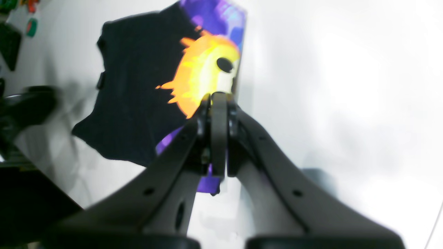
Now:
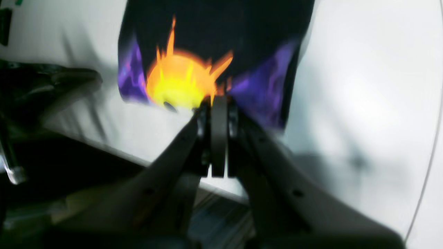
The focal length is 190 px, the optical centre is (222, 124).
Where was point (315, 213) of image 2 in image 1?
on the gripper
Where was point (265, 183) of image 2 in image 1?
on the gripper
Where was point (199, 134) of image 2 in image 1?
on the gripper
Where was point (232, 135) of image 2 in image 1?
on the gripper
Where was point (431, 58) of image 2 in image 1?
out of view
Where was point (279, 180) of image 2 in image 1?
on the gripper
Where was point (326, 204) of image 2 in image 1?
on the gripper
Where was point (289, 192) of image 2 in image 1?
on the gripper
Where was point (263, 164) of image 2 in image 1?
on the gripper
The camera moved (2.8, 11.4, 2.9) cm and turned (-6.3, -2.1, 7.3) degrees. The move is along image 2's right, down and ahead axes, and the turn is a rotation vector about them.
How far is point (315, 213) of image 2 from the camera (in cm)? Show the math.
Match in image 1: it moves with the camera, so can't triangulate
Depth ≈ 5.0 cm
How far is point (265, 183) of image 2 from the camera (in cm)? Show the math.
Match in image 1: it moves with the camera, so can't triangulate
Depth ≈ 6.8 cm
